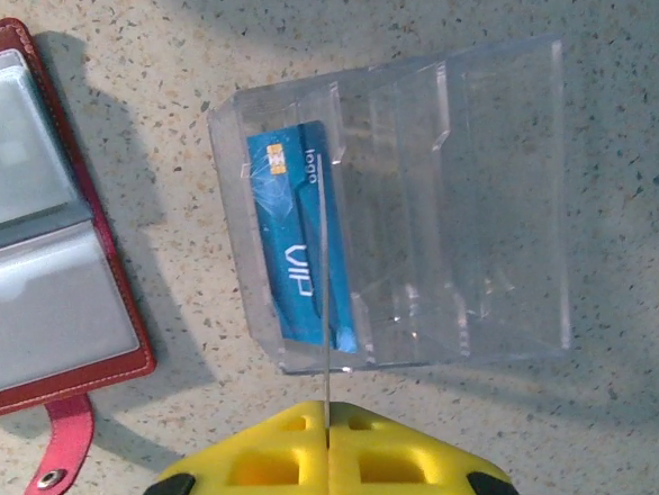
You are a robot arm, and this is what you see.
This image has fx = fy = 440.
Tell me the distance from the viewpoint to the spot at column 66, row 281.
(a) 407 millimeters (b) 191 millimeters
b
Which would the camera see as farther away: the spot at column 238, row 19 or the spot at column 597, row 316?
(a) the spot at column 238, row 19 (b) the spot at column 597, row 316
b
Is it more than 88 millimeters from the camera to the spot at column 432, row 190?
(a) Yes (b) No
a
